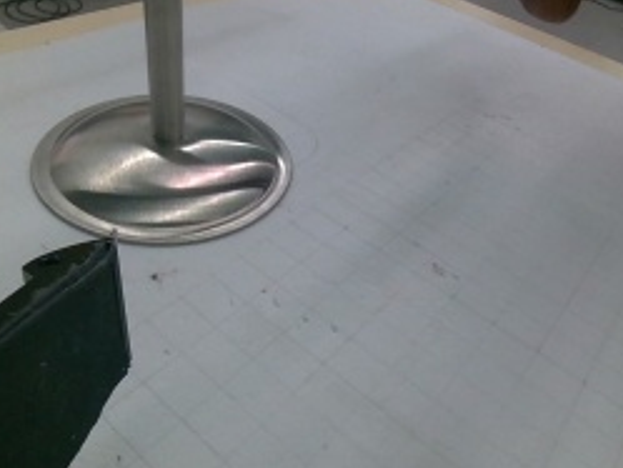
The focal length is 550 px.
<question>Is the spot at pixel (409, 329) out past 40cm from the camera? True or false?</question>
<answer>False.</answer>
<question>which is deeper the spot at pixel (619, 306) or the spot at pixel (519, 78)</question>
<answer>The spot at pixel (519, 78).</answer>
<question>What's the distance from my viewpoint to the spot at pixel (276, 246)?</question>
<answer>About 29.1cm.</answer>
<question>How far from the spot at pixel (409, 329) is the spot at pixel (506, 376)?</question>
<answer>About 4.9cm.</answer>
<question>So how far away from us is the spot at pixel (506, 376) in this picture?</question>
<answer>About 24.8cm.</answer>
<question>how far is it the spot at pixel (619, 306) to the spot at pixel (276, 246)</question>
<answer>About 19.2cm.</answer>
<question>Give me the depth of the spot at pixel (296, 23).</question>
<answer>About 52.3cm.</answer>
